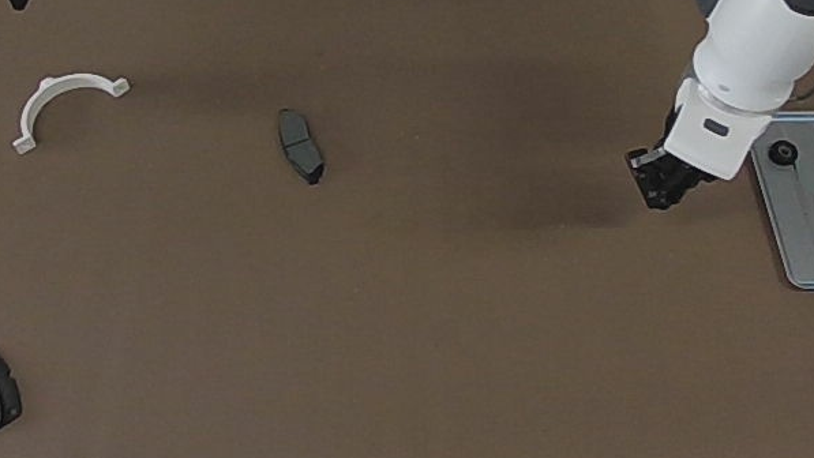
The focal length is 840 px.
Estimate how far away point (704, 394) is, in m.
0.865
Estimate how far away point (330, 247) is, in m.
0.958
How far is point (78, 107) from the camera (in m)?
1.065
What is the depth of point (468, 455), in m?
0.827
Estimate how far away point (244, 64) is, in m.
1.108
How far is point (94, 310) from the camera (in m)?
0.903
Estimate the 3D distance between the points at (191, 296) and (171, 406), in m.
0.118
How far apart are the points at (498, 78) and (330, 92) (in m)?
0.220
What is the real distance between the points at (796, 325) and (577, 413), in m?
0.266
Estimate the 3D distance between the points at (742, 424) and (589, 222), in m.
0.263
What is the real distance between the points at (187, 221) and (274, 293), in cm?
14.3
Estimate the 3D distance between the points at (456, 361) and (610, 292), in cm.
19.1
